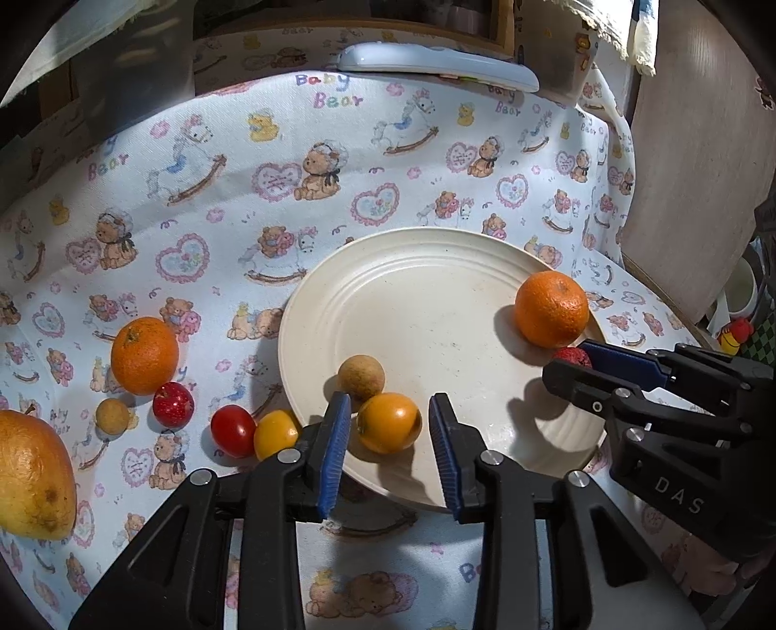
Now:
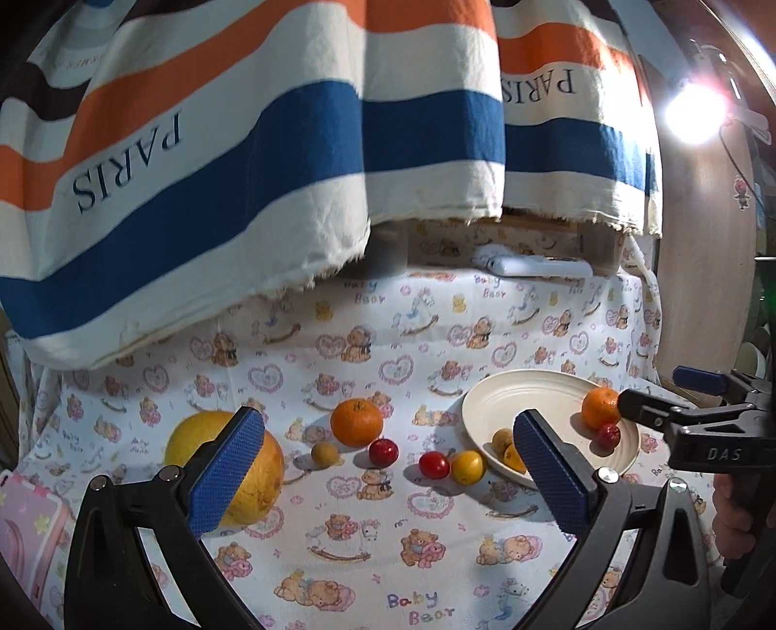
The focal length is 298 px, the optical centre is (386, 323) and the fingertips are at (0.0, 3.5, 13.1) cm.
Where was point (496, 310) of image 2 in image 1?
[346, 130]
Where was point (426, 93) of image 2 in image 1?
out of view
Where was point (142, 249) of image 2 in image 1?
out of view
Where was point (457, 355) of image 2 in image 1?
[280, 215]
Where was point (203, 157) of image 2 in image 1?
out of view
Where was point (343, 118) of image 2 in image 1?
out of view
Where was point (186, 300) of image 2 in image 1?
out of view
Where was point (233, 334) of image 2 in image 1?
[3, 285]
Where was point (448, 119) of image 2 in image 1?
out of view
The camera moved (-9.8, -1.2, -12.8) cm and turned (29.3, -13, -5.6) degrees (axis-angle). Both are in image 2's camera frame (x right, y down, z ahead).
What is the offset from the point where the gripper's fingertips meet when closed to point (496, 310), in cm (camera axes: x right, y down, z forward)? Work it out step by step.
In image 1: (346, 130)
Lens distortion: too large to triangulate
Depth ≈ 30.9 cm
Right of the camera ≈ 12.0 cm
Down from the camera ≈ -1.4 cm
Offset = (right, down, depth) − fingertips = (12.0, -1.4, 30.9) − (0.0, 3.5, 13.1) = (12.0, -4.9, 17.8) cm
Between the fingers? no
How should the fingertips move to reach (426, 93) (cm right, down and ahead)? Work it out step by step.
In image 1: out of view, so can't triangulate
Depth ≈ 19.0 cm
Right of the camera ≈ 3.3 cm
Down from the camera ≈ -18.9 cm
Offset = (right, down, depth) − fingertips = (3.3, -18.9, 19.0) − (0.0, 3.5, 13.1) = (3.3, -22.4, 5.9) cm
Between the fingers? no
